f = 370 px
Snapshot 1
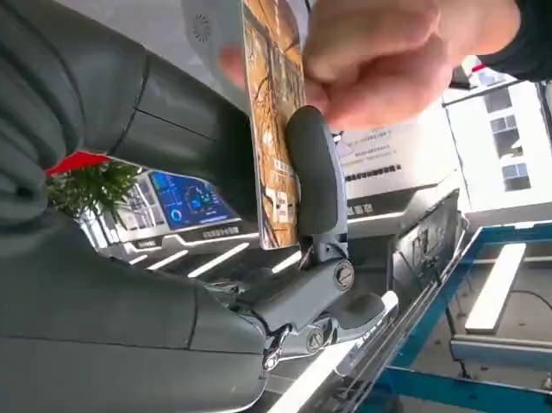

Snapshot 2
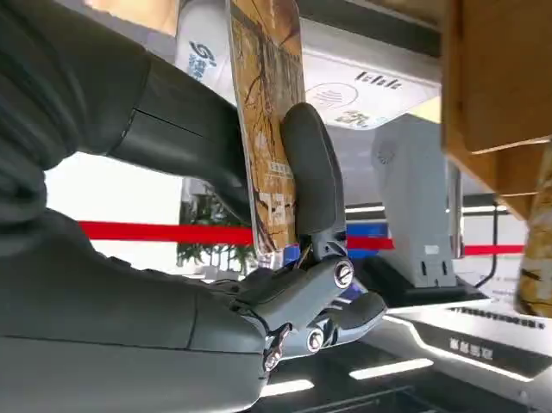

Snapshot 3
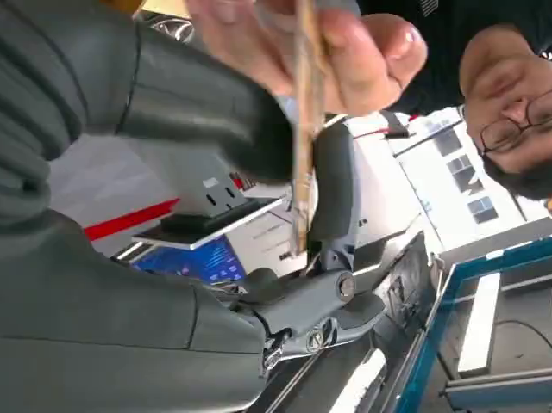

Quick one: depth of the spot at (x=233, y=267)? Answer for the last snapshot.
approximately 716 cm
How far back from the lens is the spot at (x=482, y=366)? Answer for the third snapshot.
approximately 231 cm
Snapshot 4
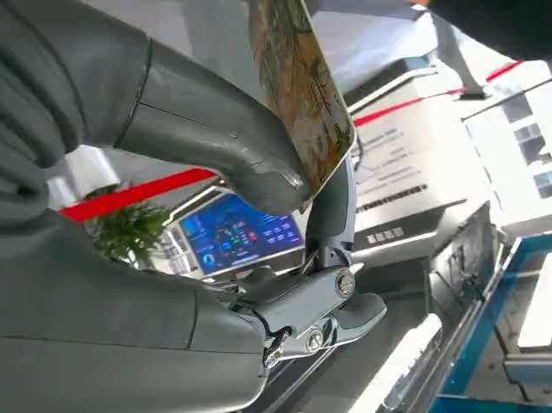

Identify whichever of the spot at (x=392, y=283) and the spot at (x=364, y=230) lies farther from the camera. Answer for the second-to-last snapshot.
the spot at (x=364, y=230)
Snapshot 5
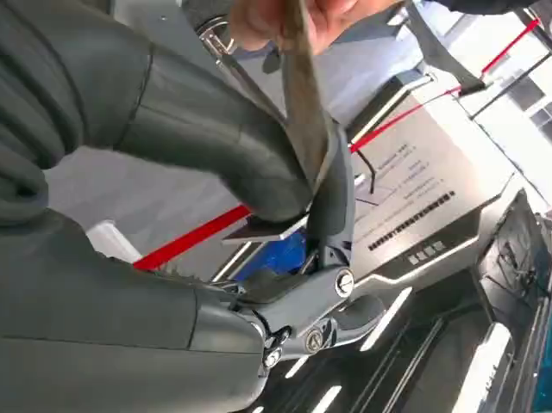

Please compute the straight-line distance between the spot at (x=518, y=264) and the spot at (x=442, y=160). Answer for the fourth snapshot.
approximately 202 cm
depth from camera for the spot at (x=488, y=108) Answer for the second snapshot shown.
approximately 12 cm
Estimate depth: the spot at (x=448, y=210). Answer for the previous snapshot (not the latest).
approximately 523 cm
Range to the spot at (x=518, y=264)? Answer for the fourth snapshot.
approximately 348 cm
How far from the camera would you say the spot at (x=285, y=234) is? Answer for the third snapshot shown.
approximately 643 cm
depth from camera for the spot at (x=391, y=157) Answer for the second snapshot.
approximately 133 cm
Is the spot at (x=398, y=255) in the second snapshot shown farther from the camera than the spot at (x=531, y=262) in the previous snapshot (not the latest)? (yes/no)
no
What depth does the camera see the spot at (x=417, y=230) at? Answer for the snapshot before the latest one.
approximately 565 cm
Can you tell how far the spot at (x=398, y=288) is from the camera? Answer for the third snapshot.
approximately 307 cm
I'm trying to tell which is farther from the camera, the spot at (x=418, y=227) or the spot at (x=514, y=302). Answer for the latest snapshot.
the spot at (x=418, y=227)
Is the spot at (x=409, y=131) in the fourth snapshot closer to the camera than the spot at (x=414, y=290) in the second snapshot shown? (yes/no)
no
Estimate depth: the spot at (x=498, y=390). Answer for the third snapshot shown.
approximately 203 cm
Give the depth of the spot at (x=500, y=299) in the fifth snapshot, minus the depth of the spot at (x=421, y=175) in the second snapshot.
122 cm
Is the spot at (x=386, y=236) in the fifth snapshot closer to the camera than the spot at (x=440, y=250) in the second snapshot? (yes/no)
no
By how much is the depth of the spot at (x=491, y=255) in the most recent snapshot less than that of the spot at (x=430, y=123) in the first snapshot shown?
272 cm
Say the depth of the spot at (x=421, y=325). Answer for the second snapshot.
approximately 606 cm
